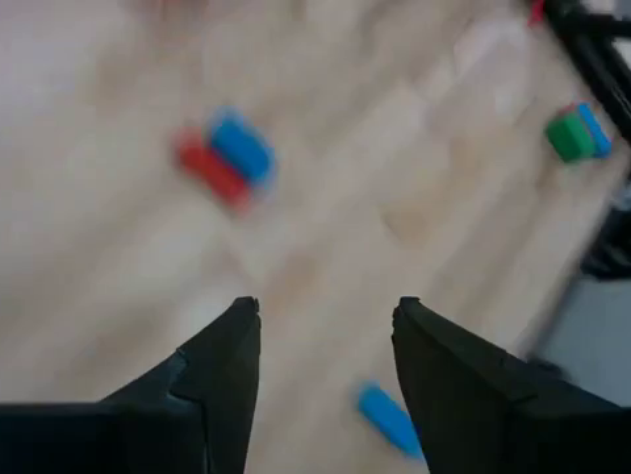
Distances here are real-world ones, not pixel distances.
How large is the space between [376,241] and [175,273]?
0.198m

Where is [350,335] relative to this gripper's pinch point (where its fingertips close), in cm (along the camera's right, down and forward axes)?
(2.8, 7.1, 28.9)

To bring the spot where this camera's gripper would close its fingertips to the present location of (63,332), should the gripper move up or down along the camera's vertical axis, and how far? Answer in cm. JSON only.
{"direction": "down", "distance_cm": 5.0}

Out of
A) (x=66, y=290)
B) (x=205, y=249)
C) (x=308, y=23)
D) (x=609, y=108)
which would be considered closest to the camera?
(x=66, y=290)

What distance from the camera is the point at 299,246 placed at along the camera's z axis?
39.2 cm

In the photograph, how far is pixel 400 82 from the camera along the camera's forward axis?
484 mm

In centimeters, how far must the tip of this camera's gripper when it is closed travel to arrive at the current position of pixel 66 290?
27.1

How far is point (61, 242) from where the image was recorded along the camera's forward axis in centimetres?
30.8

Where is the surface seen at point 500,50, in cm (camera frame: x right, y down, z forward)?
(23.9, -24.2, 56.8)

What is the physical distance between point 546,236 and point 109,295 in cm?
49.6

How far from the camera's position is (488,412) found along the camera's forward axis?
6.4 cm

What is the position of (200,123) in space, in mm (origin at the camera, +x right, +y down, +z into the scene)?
(-103, -101, 373)

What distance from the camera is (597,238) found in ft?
1.905

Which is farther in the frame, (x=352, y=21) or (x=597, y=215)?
(x=597, y=215)

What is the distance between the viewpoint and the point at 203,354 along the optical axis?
2.83 inches

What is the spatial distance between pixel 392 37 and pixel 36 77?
36.5 cm

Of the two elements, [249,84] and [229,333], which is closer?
[229,333]

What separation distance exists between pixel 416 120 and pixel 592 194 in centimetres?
29.2

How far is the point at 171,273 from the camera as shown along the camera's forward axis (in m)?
0.339

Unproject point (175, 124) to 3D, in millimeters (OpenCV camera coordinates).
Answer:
(-122, -98, 363)

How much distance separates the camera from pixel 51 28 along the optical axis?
332mm

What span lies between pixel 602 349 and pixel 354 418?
1.806 ft

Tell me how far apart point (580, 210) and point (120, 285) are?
0.564 m

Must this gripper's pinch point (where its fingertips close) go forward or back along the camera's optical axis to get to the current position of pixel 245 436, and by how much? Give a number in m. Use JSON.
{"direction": "back", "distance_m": 0.025}

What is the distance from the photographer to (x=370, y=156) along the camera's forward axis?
447 mm

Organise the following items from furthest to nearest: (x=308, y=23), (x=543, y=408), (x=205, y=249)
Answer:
(x=308, y=23), (x=205, y=249), (x=543, y=408)
